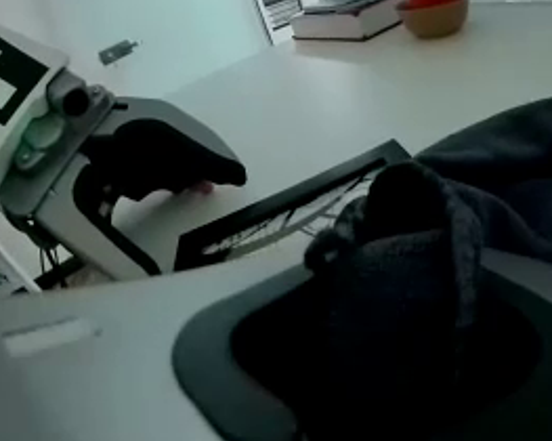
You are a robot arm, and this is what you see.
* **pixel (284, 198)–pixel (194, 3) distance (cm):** 180.9
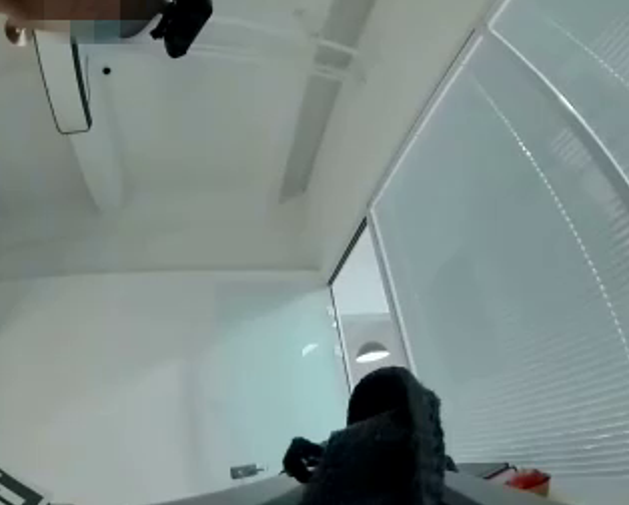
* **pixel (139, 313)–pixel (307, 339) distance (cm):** 126.3
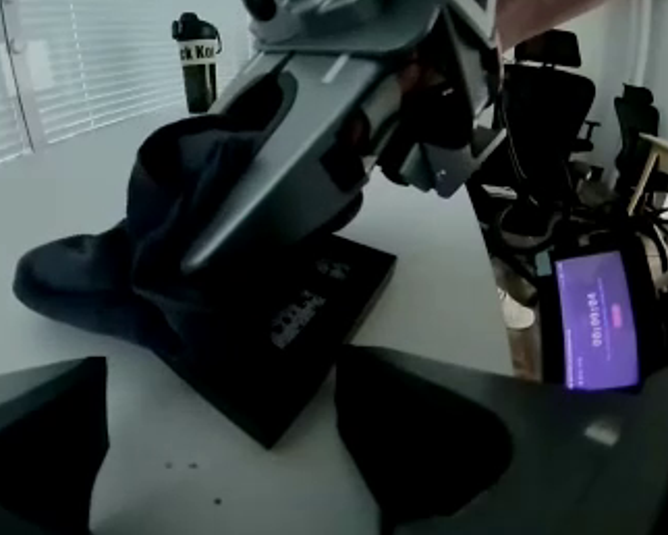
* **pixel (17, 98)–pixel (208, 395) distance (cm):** 62.7
